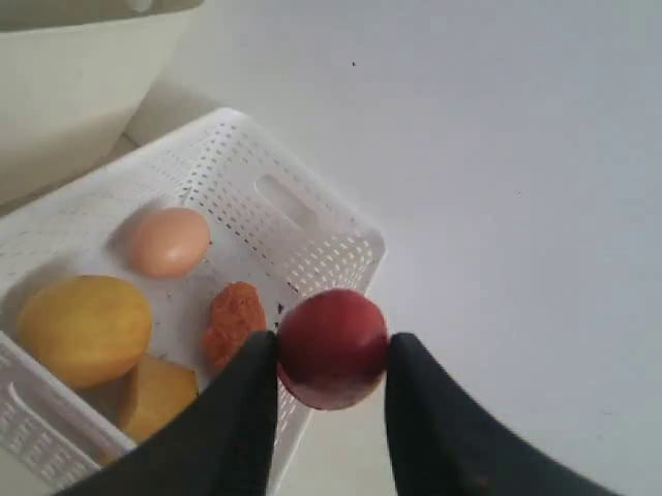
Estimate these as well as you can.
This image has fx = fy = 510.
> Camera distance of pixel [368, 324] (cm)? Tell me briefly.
11.3 cm from the camera.
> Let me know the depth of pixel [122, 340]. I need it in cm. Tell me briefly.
24.1 cm, roughly.
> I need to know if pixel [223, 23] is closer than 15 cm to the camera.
No
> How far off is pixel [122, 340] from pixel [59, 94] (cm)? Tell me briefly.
approx 11.8 cm
